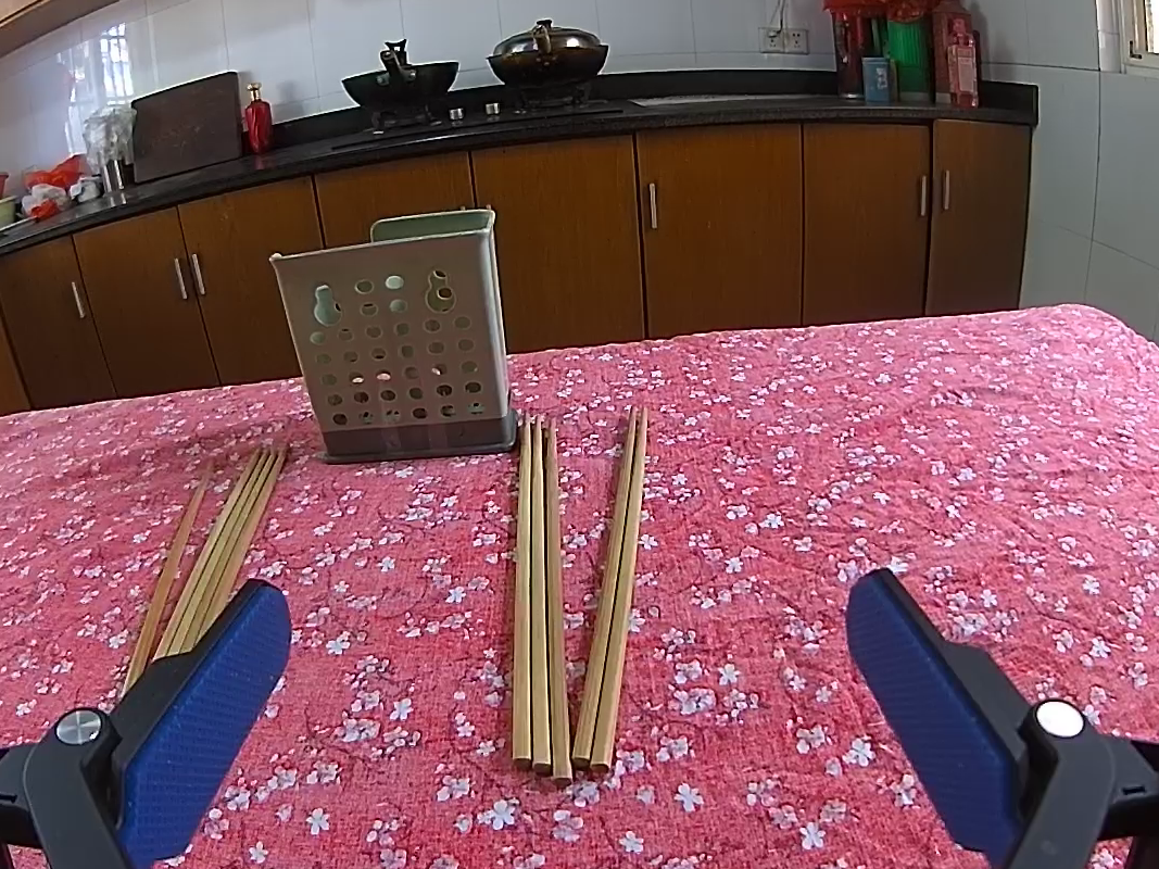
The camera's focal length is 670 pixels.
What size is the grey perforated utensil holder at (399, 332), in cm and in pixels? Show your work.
True span ~ 14.9 cm
Edges: (380, 221), (405, 458)
Apparent span = sqrt((405 - 380)**2 + (458 - 221)**2) = 238 px
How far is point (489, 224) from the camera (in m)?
0.366
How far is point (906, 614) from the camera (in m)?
0.088
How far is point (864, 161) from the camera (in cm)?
145.4
